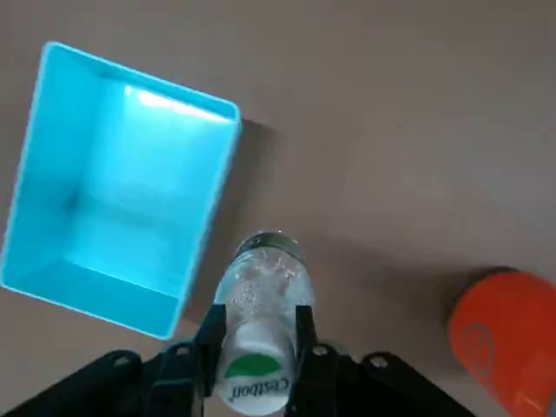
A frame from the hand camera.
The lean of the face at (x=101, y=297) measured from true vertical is 8 deg.
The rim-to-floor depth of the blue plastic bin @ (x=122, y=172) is 8.8 cm.
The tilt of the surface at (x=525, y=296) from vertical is 2 deg.
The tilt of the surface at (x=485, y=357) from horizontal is 89 deg.
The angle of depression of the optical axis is 81 deg.
